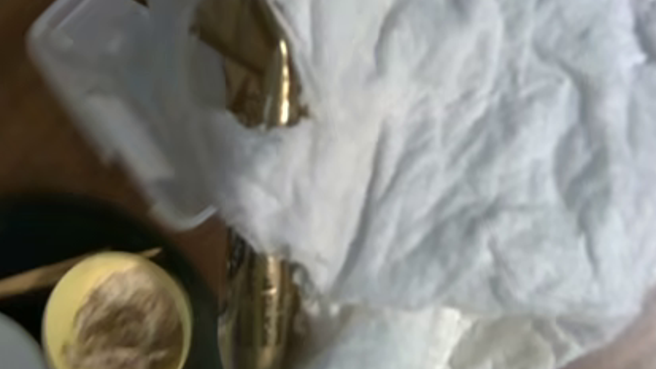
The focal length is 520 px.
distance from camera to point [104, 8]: 37.5 cm
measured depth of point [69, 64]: 35.8 cm
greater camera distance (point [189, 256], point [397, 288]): Point [189, 256]
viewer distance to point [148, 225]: 43.7 cm
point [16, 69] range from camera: 44.7 cm
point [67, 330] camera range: 40.4 cm
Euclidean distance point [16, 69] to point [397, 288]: 48.8 cm
